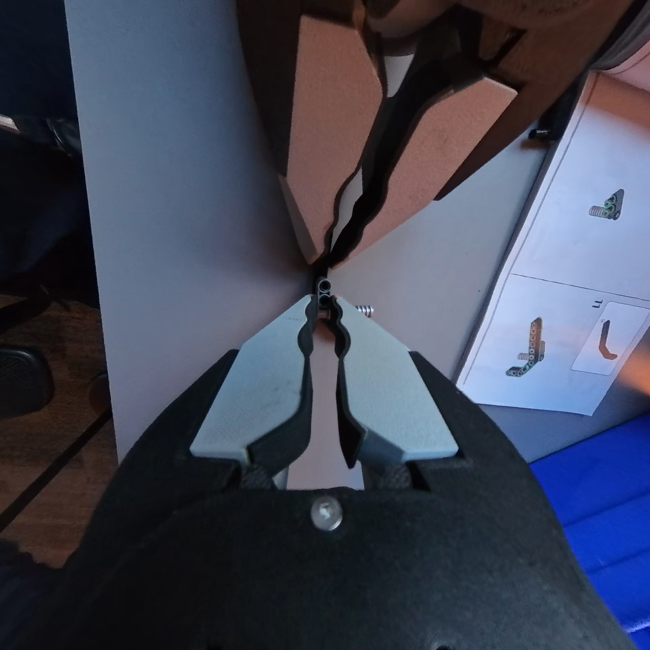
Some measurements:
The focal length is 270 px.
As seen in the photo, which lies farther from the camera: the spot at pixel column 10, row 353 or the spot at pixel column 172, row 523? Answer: spot at pixel column 10, row 353
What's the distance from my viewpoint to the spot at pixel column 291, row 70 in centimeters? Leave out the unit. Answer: 7.0
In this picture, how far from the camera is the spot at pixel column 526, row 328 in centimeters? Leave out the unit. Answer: 18.9
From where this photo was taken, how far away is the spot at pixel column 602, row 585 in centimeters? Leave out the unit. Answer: 15.9
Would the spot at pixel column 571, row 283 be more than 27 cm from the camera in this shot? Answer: nope
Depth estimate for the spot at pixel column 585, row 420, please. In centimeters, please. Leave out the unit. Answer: 22.7
